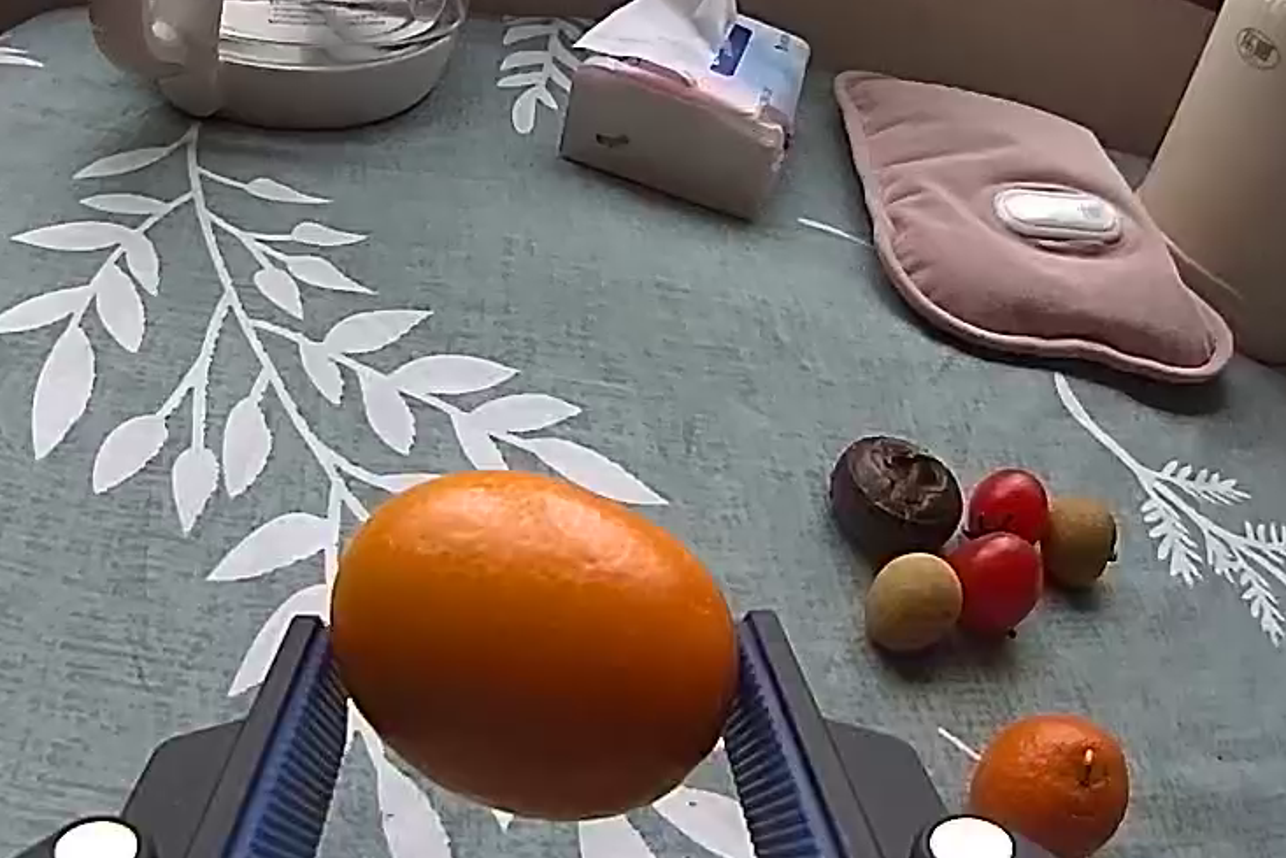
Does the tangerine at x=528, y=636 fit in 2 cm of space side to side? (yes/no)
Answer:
no
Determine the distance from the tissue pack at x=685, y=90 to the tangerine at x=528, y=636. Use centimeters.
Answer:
37.0 cm
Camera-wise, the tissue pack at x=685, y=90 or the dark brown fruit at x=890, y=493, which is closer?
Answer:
the dark brown fruit
